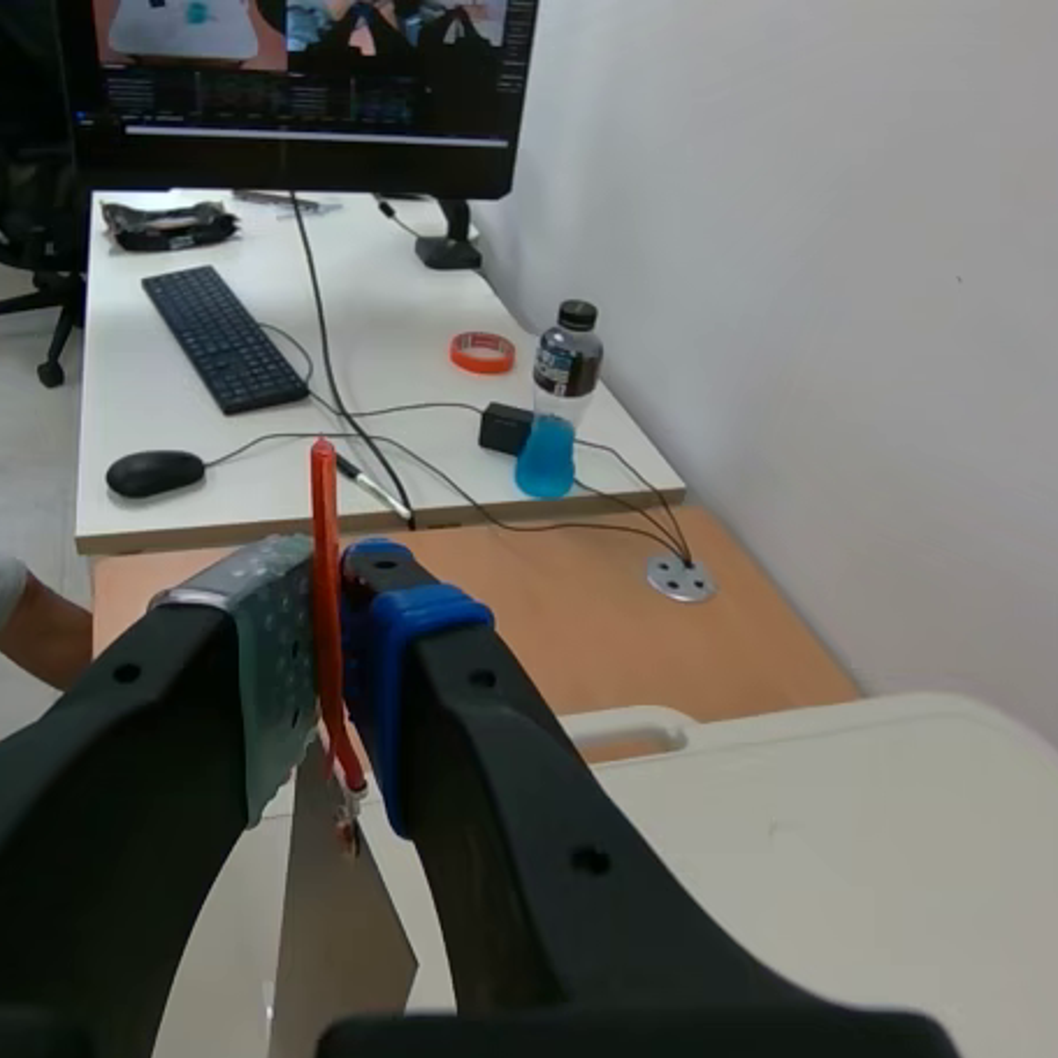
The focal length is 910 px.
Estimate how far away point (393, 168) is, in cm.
125.6
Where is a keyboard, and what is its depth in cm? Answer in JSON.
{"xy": [249, 377], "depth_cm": 115.9}
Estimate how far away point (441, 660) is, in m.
0.095
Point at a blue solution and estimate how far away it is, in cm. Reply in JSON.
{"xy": [548, 462], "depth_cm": 103.3}
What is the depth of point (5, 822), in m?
0.067
